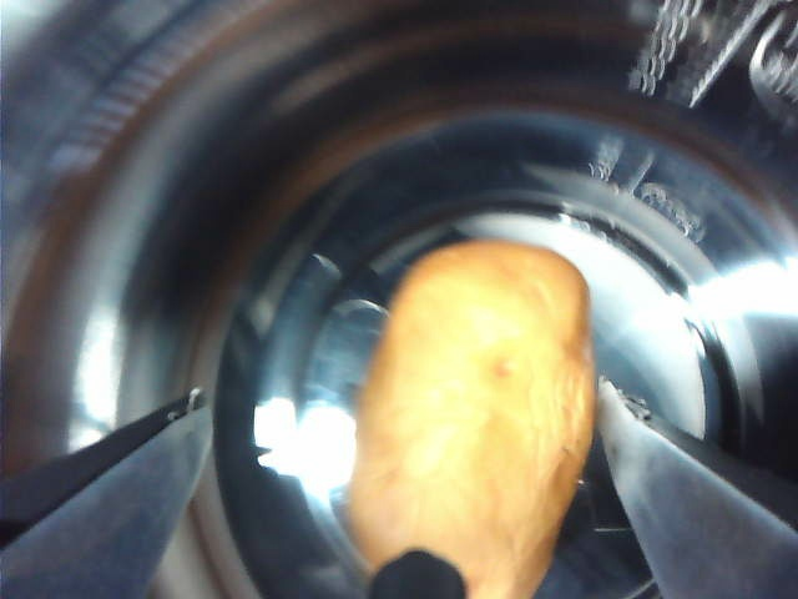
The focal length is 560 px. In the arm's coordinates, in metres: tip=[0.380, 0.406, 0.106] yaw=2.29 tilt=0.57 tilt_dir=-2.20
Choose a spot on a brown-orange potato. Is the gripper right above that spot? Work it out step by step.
Brown-orange potato: at (480, 399)
Where the gripper would land: (408, 406)
Gap right in the image ~ 0.017 m
Gap up in the image ~ 0.001 m
Image right, in the arm's axes = (cos(yaw), sin(yaw)) = (cos(2.29), sin(2.29)) = (-0.659, 0.752)
Image up, in the arm's axes = (-sin(yaw), cos(yaw)) = (-0.752, -0.659)
Move = gap right * image right + gap up * image up = 0.017 * (-0.659, 0.752) + 0.001 * (-0.752, -0.659) = (-0.012, 0.012) m
Goal = tip + move = (0.380, 0.406) + (-0.012, 0.012) = (0.368, 0.418) m
Length of the move = sqrt((-0.012)**2 + 0.012**2) = 0.017 m
Lined up (within 0.02 m)? 0.017 < 0.02, so yes
